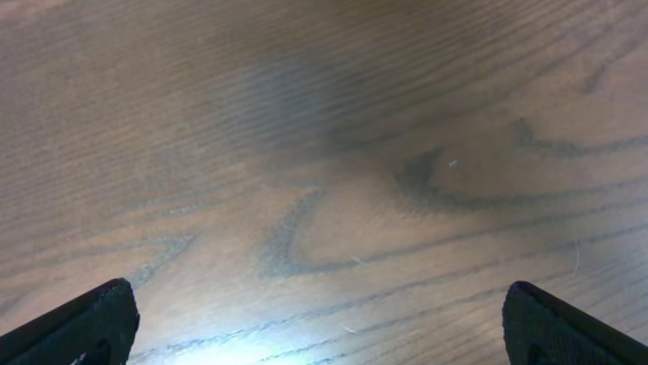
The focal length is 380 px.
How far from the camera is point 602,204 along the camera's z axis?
0.766 ft

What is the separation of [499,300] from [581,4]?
198 millimetres

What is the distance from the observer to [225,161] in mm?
237

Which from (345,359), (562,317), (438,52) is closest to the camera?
(562,317)

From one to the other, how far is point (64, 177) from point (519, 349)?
25.9cm

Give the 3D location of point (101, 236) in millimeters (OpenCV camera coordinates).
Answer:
(-137, 33, 232)

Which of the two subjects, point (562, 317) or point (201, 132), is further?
point (201, 132)

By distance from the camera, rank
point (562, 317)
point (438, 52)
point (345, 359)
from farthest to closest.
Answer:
point (438, 52), point (345, 359), point (562, 317)

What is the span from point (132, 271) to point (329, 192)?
0.425 feet

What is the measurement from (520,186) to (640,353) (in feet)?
0.616

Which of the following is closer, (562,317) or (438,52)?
(562,317)

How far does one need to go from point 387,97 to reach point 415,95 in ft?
0.059

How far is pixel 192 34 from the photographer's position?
0.809 ft

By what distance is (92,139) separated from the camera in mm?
239

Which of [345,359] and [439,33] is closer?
[345,359]

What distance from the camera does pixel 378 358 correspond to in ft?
0.735

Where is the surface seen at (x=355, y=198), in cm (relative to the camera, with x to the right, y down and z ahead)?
(1.9, 0.9, 23.4)

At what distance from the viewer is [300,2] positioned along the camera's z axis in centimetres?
24.9

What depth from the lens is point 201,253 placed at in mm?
231

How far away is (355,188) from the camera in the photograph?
23.5cm

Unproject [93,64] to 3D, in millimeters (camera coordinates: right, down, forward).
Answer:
(-153, -78, 245)

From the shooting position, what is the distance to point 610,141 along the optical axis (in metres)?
0.238

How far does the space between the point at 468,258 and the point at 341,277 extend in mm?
76
